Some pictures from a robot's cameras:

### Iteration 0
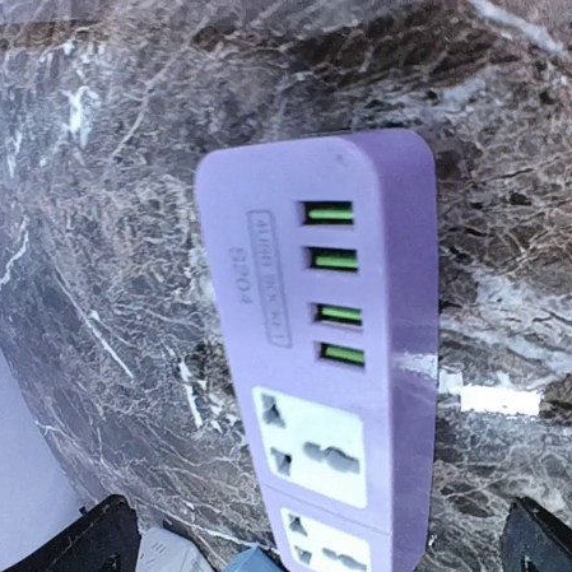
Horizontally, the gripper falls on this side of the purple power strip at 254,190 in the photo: right

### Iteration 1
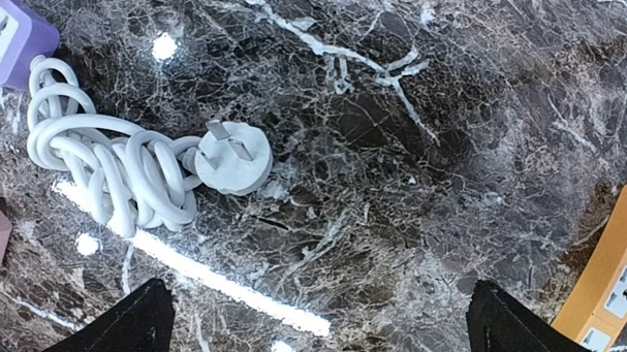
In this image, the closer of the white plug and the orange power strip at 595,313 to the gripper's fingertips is the white plug.
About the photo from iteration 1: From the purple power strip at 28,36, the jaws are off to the right as seen in the photo.
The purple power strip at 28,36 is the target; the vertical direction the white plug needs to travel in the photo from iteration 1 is up.
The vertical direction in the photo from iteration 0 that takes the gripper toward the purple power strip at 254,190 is up.
